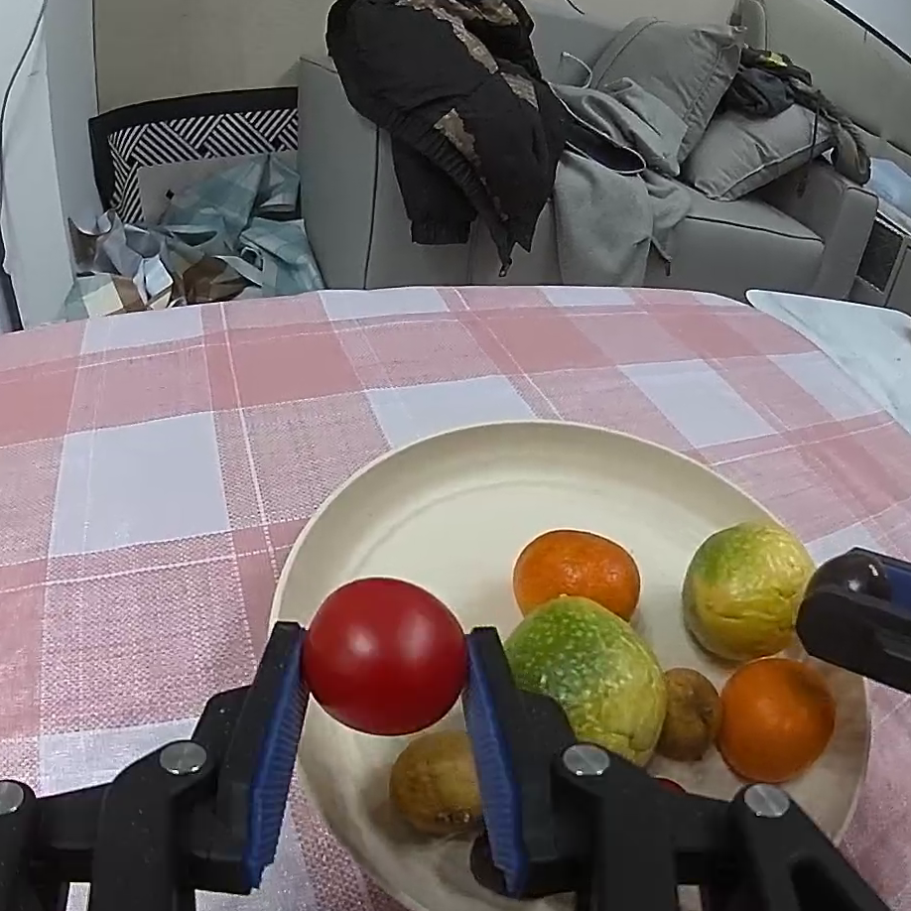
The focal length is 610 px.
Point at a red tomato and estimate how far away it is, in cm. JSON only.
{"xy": [381, 652], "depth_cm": 10.3}
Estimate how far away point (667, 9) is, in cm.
126.8
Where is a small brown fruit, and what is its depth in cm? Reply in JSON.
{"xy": [690, 728], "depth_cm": 14.4}
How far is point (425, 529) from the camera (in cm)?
21.3
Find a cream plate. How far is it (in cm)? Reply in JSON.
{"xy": [448, 509], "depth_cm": 22.0}
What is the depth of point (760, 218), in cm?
109.8
